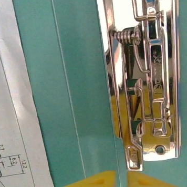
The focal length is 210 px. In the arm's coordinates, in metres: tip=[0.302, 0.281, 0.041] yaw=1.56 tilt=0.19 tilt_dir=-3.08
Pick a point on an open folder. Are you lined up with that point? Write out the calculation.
Open folder: pixel (67, 76)
Going straight down, the gripper lands at: (122, 162)
Gap right in the picture: about -0.027 m
Gap up in the picture: about 0.045 m
Picture right, in the arm's axes = (cos(yaw), sin(yaw)) = (cos(1.56), sin(1.56)) = (0.011, 1.000)
Picture up, in the arm's axes = (-sin(yaw), cos(yaw)) = (-1.000, 0.011)
Move = gap right * picture right + gap up * picture up = -0.027 * (0.011, 1.000) + 0.045 * (-1.000, 0.011) = (-0.045, -0.027) m
New position = tip + move = (0.302, 0.281) + (-0.045, -0.027) = (0.257, 0.254) m
Length of the move = sqrt((-0.045)^2 + (-0.027)^2) = 0.052 m
Lined up (within 0.02 m)? 0.052 >= 0.02, so no
